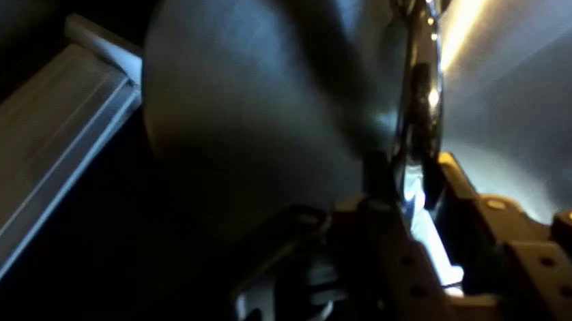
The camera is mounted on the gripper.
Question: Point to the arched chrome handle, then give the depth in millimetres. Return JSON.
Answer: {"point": [422, 49], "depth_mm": 144}

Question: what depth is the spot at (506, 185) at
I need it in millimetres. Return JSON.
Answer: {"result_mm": 181}

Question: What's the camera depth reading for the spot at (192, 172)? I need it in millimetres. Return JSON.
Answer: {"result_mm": 180}

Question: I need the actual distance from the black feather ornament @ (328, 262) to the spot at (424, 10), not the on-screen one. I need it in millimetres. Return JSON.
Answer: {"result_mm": null}

